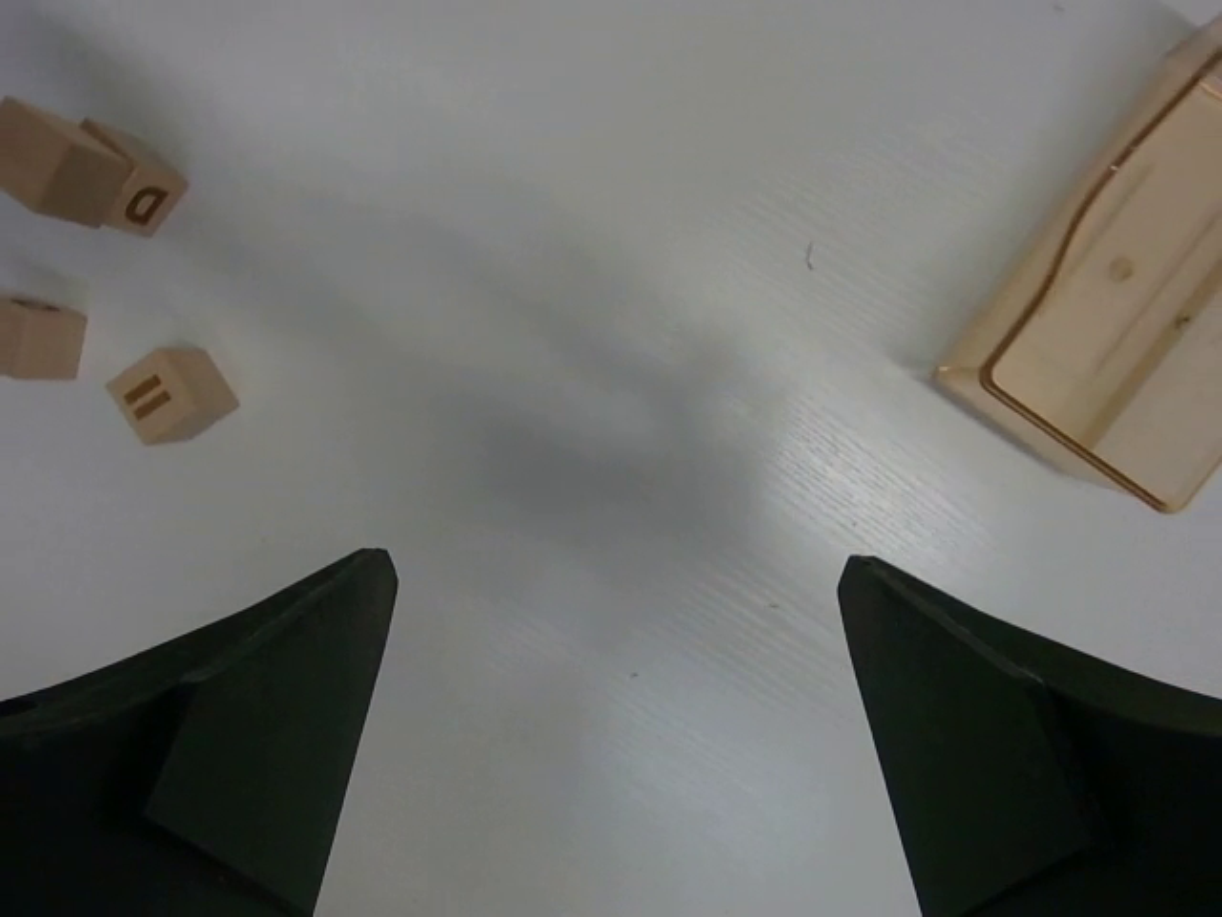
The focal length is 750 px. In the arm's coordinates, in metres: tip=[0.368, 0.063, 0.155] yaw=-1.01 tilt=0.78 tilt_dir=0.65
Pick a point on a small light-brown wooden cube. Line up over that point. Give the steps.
Small light-brown wooden cube: at (41, 333)
Spot straight below the gripper: (650, 487)
Offset right in the image ≈ -0.254 m
Offset up in the image ≈ 0.066 m
Image right, in the arm's axes = (cos(yaw), sin(yaw)) = (cos(-1.01), sin(-1.01)) = (0.532, -0.847)
Image up, in the arm's axes = (-sin(yaw), cos(yaw)) = (0.847, 0.532)
Move = offset right × image right + offset up × image up = -0.254 × (0.532, -0.847) + 0.066 × (0.847, 0.532) = (-0.079, 0.250) m
Target = tip + move = (0.368, 0.063) + (-0.079, 0.250) = (0.289, 0.313) m
Distance to move = √((-0.079)² + 0.250²) = 0.262 m
Lined up before moving (within 0.02 m)? 0.262 ≥ 0.02, so no
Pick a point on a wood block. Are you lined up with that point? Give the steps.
Wood block: at (172, 396)
Spot straight below the gripper: (650, 487)
Offset right in the image ≈ -0.193 m
Offset up in the image ≈ 0.039 m
Image right, in the arm's axes = (cos(yaw), sin(yaw)) = (cos(-1.01), sin(-1.01)) = (0.532, -0.847)
Image up, in the arm's axes = (-sin(yaw), cos(yaw)) = (0.847, 0.532)
Move = offset right × image right + offset up × image up = -0.193 × (0.532, -0.847) + 0.039 × (0.847, 0.532) = (-0.070, 0.184) m
Target = tip + move = (0.368, 0.063) + (-0.070, 0.184) = (0.298, 0.247) m
Distance to move = √((-0.070)² + 0.184²) = 0.197 m
Lined up (within 0.02 m)? 0.197 ≥ 0.02, so no
